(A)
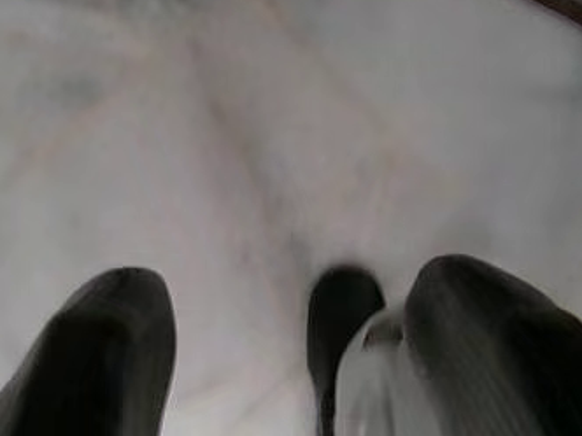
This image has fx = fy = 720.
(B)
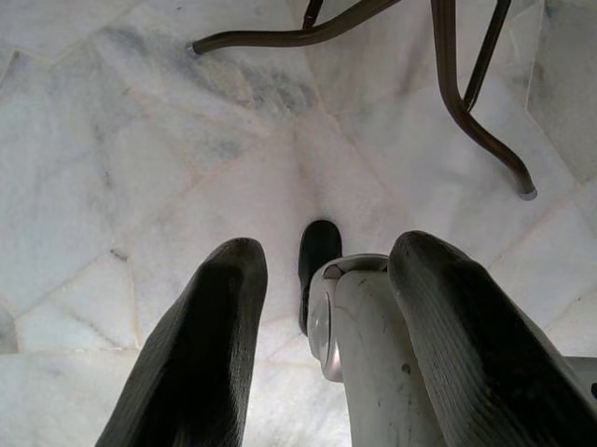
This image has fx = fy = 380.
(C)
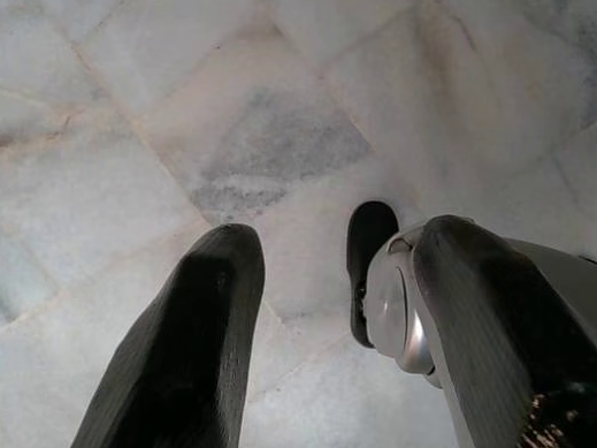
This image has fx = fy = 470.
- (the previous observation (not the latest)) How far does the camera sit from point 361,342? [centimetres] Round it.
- The distance from the camera to point 361,342 is 19 cm.
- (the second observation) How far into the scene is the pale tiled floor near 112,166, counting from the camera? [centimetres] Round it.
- The estimated depth of the pale tiled floor near 112,166 from the camera is 67 cm.
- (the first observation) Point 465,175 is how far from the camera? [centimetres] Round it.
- The distance between the lens and point 465,175 is 68 cm.
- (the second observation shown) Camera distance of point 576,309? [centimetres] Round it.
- From the lens, point 576,309 is about 69 cm away.
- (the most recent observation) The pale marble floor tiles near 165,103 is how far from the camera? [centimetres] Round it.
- In camera coordinates, the pale marble floor tiles near 165,103 have a depth of 68 cm.
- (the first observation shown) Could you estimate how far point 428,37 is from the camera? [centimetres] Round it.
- Judging by eye, point 428,37 is 69 cm from the camera.
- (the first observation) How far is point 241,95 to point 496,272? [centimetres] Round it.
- Point 241,95 and point 496,272 sit about 61 cm from each other.
